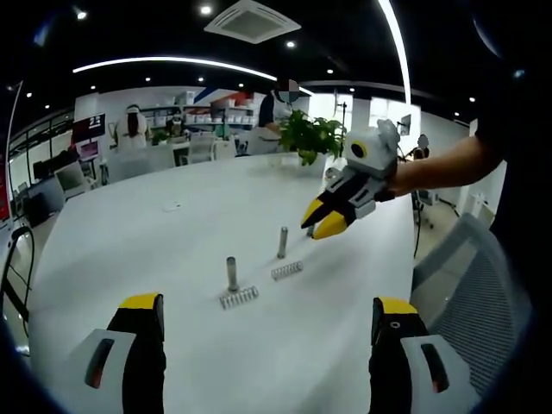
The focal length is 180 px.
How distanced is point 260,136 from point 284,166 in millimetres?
602

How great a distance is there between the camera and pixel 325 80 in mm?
4228

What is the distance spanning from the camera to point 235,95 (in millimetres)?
4535

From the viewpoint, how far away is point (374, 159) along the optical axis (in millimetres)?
211

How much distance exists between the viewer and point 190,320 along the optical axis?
18.3cm

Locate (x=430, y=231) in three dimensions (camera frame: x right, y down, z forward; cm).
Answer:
(267.8, 30.1, 225.8)

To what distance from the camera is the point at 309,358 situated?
0.499 ft

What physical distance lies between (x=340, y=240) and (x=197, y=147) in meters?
2.833

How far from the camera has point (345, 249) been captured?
1.131 ft

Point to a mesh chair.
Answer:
(483, 285)

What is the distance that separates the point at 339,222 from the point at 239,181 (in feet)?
1.851

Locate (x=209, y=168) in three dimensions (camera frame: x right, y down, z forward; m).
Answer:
(-0.357, -0.249, 0.939)

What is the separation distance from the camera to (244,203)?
52.9 centimetres

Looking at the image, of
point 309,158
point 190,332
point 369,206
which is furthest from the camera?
point 309,158

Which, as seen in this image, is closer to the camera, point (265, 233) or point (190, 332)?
point (190, 332)

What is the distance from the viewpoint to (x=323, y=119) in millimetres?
790

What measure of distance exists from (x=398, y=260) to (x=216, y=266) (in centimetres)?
35.8

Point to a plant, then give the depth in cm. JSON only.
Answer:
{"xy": [310, 136], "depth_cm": 79.1}
